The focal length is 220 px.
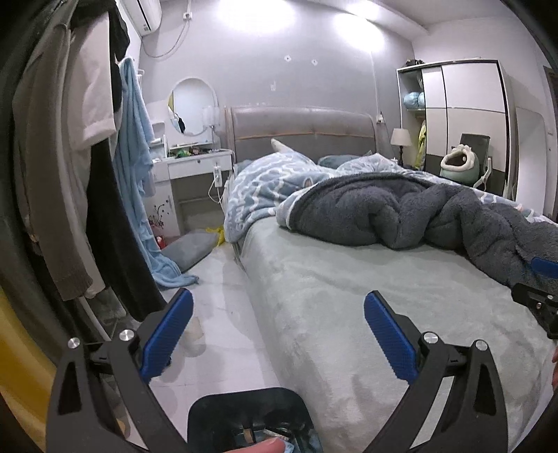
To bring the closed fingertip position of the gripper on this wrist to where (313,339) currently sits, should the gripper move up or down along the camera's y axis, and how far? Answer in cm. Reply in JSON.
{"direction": "down", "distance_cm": 13.2}

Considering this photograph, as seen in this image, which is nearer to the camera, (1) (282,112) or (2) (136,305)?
(2) (136,305)

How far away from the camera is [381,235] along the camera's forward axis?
0.50m

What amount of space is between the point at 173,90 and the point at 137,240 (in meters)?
1.40

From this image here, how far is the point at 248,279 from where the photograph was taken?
2.852ft

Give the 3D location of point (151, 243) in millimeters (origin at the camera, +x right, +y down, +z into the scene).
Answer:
(-751, 76, 1117)

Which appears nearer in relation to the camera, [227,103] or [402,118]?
[227,103]

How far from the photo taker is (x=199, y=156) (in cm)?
142.5

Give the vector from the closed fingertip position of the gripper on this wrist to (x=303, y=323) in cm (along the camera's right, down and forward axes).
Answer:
(4.4, 11.9, 20.1)

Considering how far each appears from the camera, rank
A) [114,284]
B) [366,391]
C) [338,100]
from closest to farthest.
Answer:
[366,391] → [114,284] → [338,100]

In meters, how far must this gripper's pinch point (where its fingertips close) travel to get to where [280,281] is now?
0.33

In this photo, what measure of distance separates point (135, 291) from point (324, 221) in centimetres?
52.1

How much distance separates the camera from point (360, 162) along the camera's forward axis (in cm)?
163.5

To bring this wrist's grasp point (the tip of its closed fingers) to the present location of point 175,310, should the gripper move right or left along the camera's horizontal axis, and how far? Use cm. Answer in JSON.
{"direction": "left", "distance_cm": 4.8}

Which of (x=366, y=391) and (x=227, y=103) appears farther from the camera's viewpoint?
(x=227, y=103)

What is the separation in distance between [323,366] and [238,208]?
715mm

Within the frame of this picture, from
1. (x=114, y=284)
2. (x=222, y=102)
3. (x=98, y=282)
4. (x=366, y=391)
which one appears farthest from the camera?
(x=222, y=102)

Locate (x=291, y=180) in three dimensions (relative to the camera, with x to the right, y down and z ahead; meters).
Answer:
(0.053, -0.189, 0.786)

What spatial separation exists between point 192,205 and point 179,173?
0.41m

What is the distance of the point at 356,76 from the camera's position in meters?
1.81

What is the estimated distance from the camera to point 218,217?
1873 millimetres

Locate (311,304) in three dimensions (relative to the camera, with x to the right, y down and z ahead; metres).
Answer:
(0.059, 0.129, 0.355)

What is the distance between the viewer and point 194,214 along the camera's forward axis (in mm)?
1810

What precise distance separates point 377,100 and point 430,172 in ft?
3.44

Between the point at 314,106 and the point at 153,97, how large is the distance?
1503 millimetres

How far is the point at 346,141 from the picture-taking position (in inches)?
73.07

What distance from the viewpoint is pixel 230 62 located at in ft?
4.78
